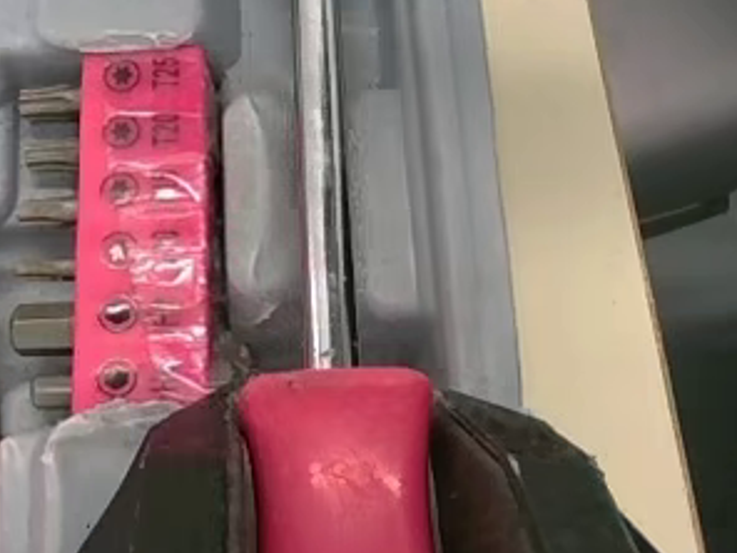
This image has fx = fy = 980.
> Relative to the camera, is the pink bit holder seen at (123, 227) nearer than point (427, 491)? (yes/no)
No
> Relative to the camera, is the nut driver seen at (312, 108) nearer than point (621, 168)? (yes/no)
Yes
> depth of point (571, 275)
Close to 13.9 cm.
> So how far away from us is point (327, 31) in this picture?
The depth is 12.4 cm.
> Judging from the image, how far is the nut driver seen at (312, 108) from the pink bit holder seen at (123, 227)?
Best guess: 2.7 cm.
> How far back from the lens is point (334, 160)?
Close to 11.8 cm.
